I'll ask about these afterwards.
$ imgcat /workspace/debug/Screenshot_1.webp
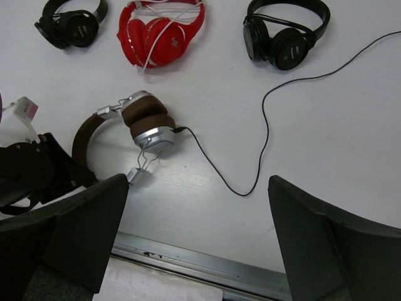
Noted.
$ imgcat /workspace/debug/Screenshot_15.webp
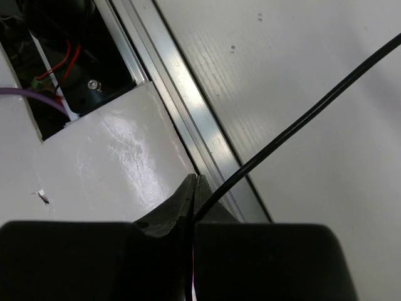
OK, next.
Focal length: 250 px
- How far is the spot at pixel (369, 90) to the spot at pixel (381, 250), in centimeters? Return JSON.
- {"answer_cm": 14.6}
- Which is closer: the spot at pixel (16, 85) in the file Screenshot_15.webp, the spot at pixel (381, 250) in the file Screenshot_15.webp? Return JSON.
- {"answer": "spot at pixel (381, 250) in the file Screenshot_15.webp"}
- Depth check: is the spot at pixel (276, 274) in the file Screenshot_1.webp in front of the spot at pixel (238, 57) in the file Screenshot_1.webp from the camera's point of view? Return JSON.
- {"answer": true}
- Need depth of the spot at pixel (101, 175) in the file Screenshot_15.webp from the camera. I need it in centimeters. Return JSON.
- {"answer_cm": 23.9}
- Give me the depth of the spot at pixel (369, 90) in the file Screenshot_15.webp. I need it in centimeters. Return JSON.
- {"answer_cm": 22.8}
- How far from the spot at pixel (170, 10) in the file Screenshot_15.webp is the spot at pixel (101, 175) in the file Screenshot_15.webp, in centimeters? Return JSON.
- {"answer_cm": 18.1}
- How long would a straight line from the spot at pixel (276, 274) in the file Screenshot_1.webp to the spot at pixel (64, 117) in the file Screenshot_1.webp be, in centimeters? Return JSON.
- {"answer_cm": 50.0}
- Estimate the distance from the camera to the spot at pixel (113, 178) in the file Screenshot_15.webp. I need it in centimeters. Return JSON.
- {"answer_cm": 23.8}
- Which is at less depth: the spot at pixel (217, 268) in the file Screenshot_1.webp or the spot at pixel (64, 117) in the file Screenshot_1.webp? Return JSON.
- {"answer": "spot at pixel (217, 268) in the file Screenshot_1.webp"}
